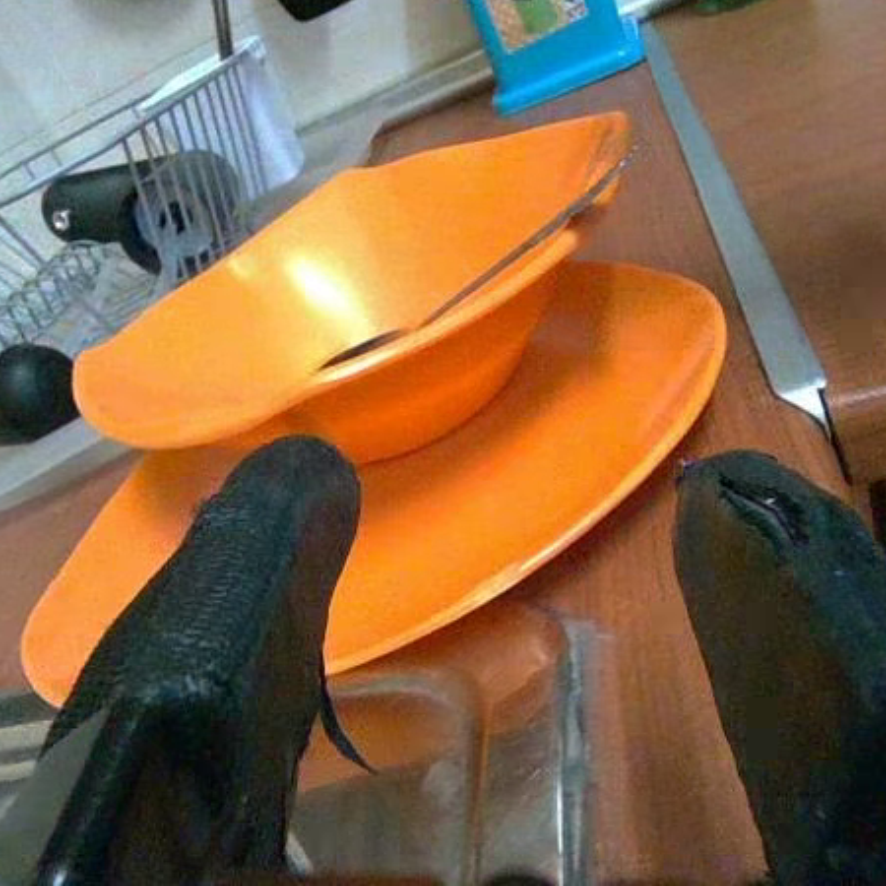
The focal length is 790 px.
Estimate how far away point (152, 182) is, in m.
0.49
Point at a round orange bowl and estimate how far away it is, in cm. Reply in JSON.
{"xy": [331, 314], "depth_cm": 33.2}
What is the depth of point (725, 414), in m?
0.22
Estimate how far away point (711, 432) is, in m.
0.22
